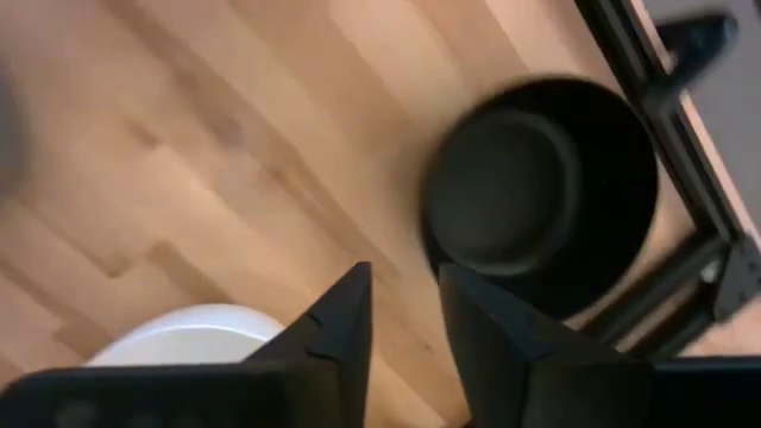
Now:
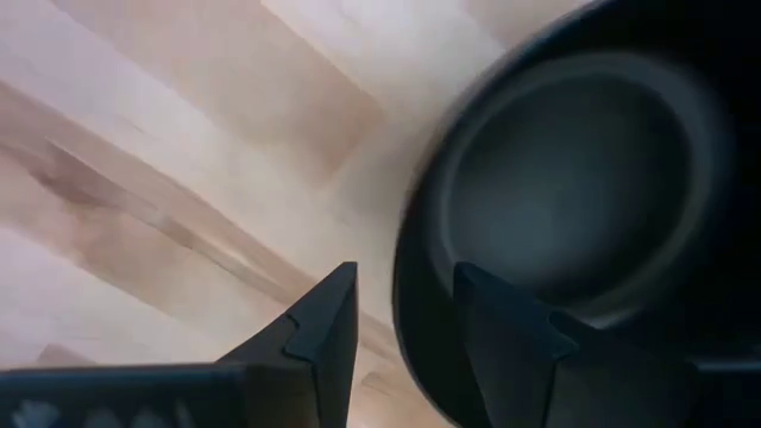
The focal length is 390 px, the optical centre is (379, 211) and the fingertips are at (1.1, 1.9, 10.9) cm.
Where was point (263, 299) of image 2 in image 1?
[318, 228]
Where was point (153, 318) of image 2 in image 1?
[245, 235]
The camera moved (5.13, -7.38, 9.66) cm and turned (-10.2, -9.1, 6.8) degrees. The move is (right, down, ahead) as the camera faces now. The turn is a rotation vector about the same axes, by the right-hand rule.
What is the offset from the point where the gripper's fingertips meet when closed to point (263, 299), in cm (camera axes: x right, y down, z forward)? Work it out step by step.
Match in image 1: (318, 228)
Lens distortion: small
With the camera's turn undone = (318, 228) rotated by (10.2, 9.1, -6.8) degrees = (379, 162)
Disparity in y = 162 - 299 = -137 px
Pixels from centre = 162 - 211 = -49 px
Depth = (focal length * move down - pixels from centre * move ahead) / disparity = (390 * (-7.38) - (-49) * 9.66) / (-137) = (-2878.2 - (-473.34)) / (-137) = -2404.86 / (-137) = 17.6 cm
Right of the camera = (x - centre x) * depth / focal length = (263 - 379) * 17.6 / 390 = -5.2 cm
Down from the camera = (y - centre y) * depth / focal length = (299 - 211) * 17.6 / 390 = 4.0 cm
Offset = (right, down, depth) - fingertips = (-5.2, 4.0, 17.6) - (1.1, 1.9, 10.9) = (-6.3, 2.1, 6.7) cm
Between the fingers? no
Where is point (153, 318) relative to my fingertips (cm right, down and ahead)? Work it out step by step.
Match in image 1: (245, 235)
Lens distortion: small
With the camera's turn undone = (245, 235) rotated by (10.2, 9.1, -6.8) degrees = (311, 177)
Disparity in x = 311 - 153 = 158 px
Pixels from centre = 311 - 379 = -68 px
Depth = (focal length * move right - pixels from centre * move ahead) / disparity = (390 * 5.13 - (-68) * 9.66) / 158 = (2000.7 - (-656.88)) / 158 = 2657.58 / 158 = 16.8 cm
Right of the camera = (x - centre x) * depth / focal length = (153 - 379) * 16.8 / 390 = -9.7 cm
Down from the camera = (y - centre y) * depth / focal length = (318 - 211) * 16.8 / 390 = 4.6 cm
Offset = (right, down, depth) - fingertips = (-9.7, 4.6, 16.8) - (1.1, 1.9, 10.9) = (-10.8, 2.7, 5.9) cm
Between the fingers? no
